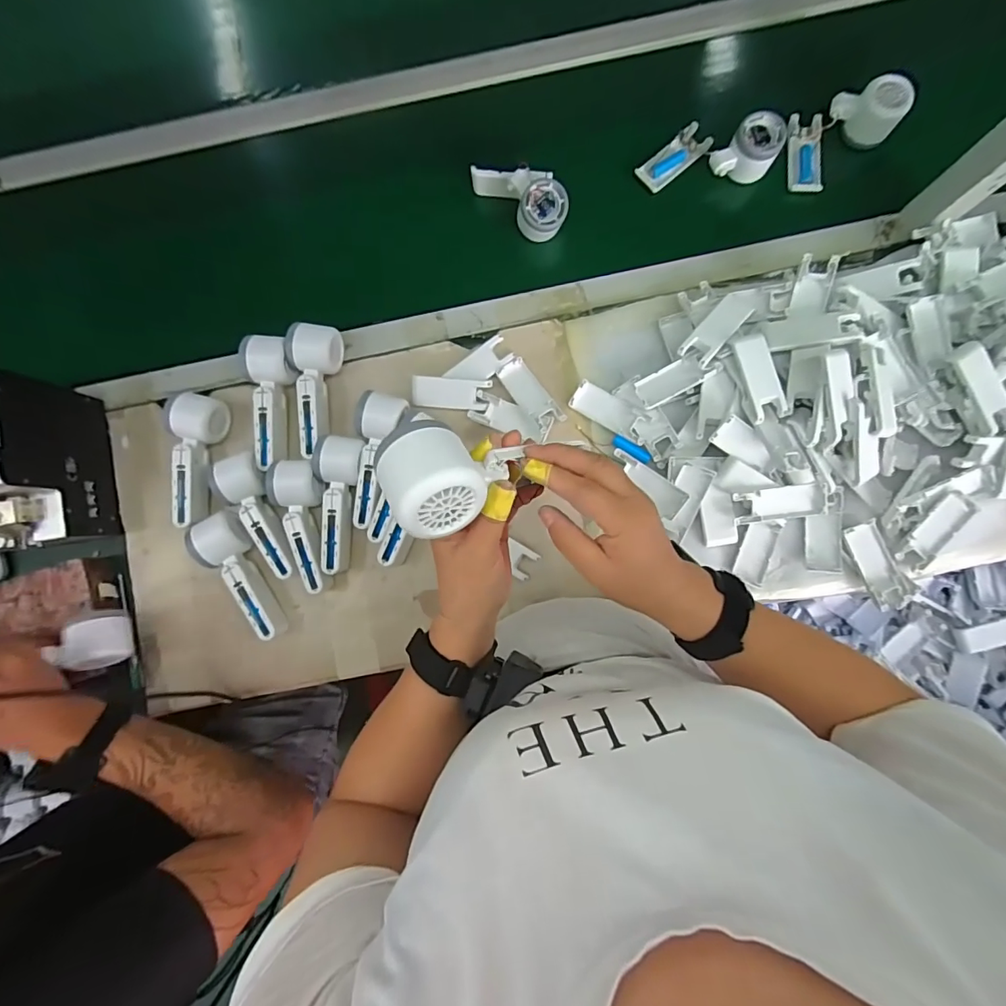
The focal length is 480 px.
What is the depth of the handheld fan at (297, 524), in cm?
60.1
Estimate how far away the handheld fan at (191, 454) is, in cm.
61.5
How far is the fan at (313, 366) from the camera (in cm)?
60.9
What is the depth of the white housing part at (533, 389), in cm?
62.3
